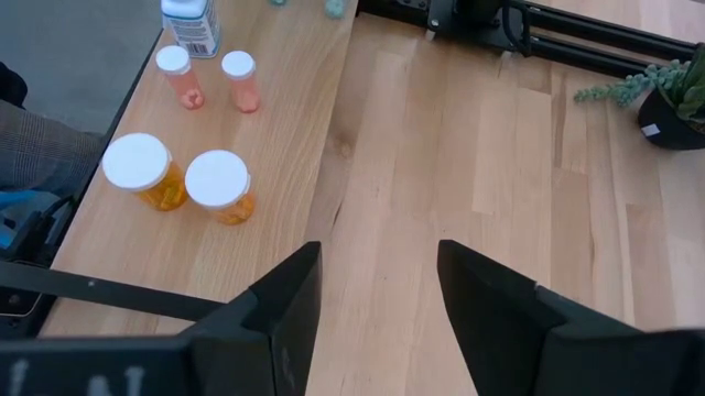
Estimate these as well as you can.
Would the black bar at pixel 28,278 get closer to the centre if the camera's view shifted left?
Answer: yes
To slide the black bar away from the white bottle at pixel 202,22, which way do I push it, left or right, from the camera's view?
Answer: left
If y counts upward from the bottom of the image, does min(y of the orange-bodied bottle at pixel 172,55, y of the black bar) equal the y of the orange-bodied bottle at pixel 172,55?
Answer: no
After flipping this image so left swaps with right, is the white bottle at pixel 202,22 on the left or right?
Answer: right
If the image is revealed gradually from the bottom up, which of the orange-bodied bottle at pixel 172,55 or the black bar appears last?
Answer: the orange-bodied bottle
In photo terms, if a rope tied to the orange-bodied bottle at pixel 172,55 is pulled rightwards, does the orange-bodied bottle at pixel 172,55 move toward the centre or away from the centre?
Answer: toward the centre
